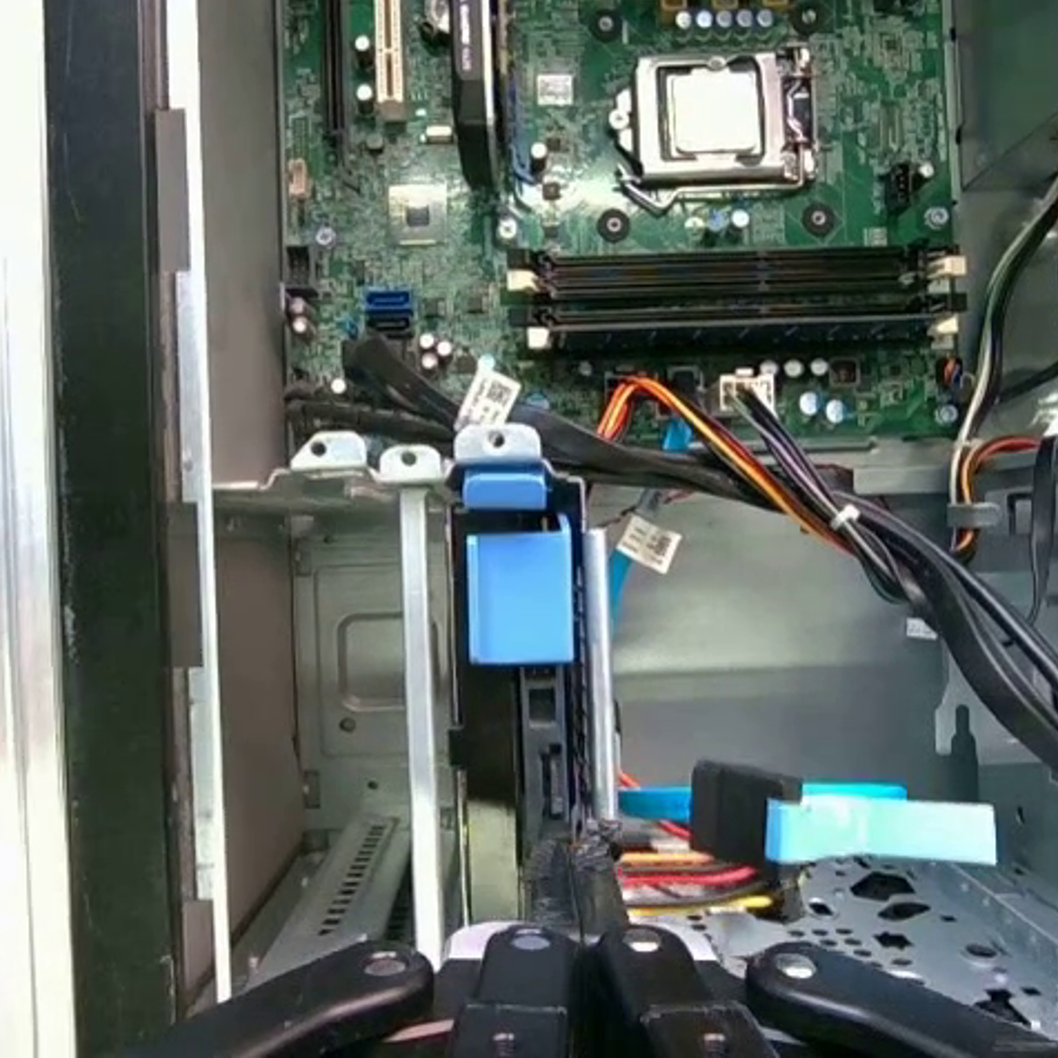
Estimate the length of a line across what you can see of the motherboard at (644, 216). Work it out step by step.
True span: about 24.2 cm
Edges: (285, 216), (952, 216)
Span in pixels = 952 - 285 = 667 px
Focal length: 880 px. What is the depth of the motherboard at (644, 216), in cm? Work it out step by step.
Distance = focal length * true span / span in pixels = 880 * 24.2 / 667 = 31.9 cm
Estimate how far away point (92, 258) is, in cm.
16.1
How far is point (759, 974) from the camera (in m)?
0.109
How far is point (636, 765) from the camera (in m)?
0.333
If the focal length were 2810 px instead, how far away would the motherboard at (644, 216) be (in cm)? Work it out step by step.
Distance = focal length * true span / span in pixels = 2810 * 24.2 / 667 = 102.0 cm
